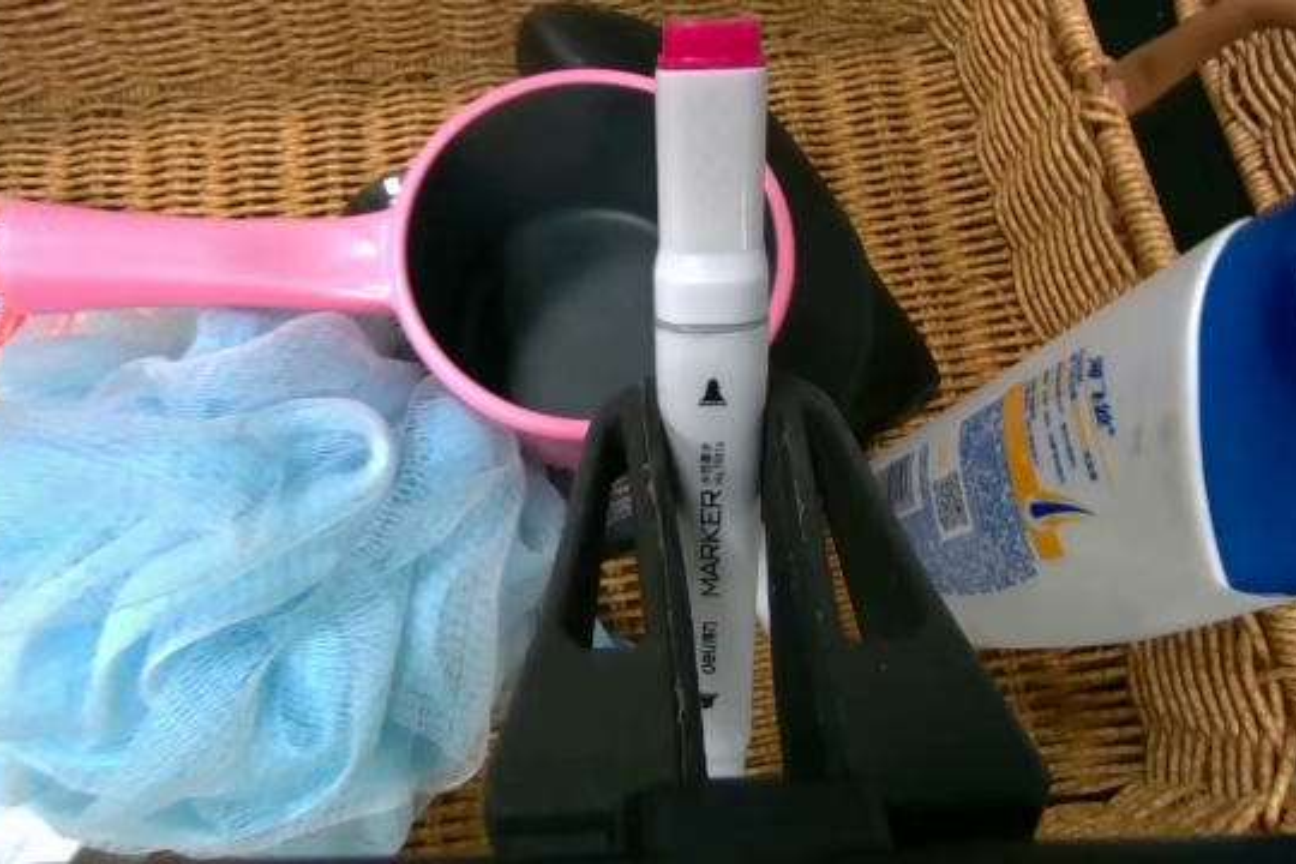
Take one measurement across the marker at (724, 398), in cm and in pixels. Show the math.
Real size ~ 1.5 cm
Endpoints: (658, 398), (764, 398)
Size in the image = 764 - 658 = 106 px
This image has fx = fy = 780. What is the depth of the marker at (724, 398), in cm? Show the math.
Depth = focal length * real size / size in the image = 780 * 1.5 / 106 = 11.0 cm
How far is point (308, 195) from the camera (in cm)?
27.9
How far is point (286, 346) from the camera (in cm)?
15.4
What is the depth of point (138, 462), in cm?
13.4
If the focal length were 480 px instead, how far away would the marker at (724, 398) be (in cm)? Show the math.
Depth = focal length * real size / size in the image = 480 * 1.5 / 106 = 6.8 cm
